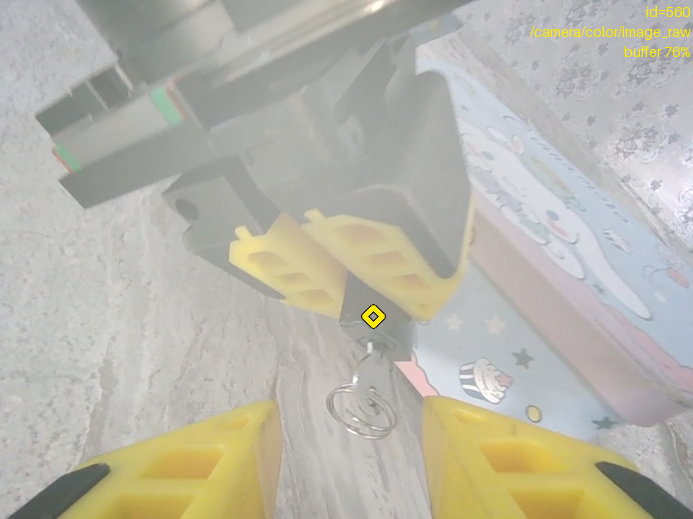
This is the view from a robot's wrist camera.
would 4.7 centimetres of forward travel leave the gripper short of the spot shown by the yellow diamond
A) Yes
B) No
B)
